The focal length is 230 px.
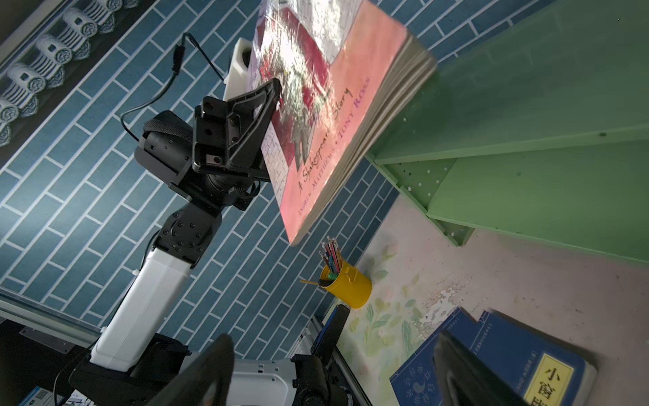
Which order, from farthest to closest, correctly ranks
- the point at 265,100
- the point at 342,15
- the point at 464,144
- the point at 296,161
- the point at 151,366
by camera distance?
1. the point at 151,366
2. the point at 464,144
3. the point at 265,100
4. the point at 296,161
5. the point at 342,15

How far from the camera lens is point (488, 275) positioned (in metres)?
0.419

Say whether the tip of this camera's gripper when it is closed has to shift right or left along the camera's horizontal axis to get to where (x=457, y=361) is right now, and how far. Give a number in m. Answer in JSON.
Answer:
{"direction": "right", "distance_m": 0.042}

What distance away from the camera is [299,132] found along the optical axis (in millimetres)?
153

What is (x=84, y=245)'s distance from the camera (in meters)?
0.549

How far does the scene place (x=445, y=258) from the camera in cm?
51.0

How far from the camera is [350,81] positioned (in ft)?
0.350

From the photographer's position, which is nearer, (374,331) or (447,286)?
(447,286)

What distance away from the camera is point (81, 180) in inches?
21.10

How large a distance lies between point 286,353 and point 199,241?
2.030 feet

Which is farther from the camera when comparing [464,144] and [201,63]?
[201,63]

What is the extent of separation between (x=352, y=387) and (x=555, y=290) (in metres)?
0.414

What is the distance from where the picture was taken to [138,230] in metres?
0.584

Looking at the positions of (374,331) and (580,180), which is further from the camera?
(374,331)

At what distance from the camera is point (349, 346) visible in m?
0.581

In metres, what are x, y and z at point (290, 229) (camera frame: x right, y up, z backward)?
(-0.027, -0.011, -0.154)

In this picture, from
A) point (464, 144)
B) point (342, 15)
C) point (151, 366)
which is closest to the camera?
point (342, 15)

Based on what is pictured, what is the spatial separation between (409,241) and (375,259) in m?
0.121

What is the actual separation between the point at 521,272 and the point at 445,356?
413 mm

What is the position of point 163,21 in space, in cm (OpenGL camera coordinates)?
(-41.3, 44.3, -56.8)

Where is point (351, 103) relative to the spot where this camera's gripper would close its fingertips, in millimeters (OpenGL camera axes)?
(11, 98, -11)

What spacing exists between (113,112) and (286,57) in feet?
2.046

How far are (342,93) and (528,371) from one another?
15.57 inches

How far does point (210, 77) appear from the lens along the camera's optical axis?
0.616 metres

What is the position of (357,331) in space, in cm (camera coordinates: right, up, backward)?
(7.1, -28.5, -58.6)

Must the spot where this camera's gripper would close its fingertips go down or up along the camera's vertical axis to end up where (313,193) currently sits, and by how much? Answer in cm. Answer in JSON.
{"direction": "up", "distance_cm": 6.1}

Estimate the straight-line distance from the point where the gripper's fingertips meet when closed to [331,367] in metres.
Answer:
0.571
